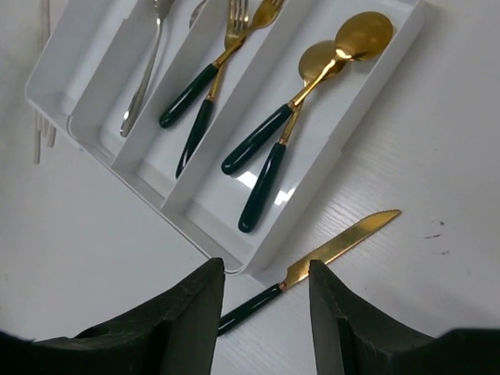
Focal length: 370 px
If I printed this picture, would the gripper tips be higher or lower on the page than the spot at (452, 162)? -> lower
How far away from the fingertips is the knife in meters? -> 0.16
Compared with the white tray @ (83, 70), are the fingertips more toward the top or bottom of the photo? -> bottom
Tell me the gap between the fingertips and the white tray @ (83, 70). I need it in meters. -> 0.43
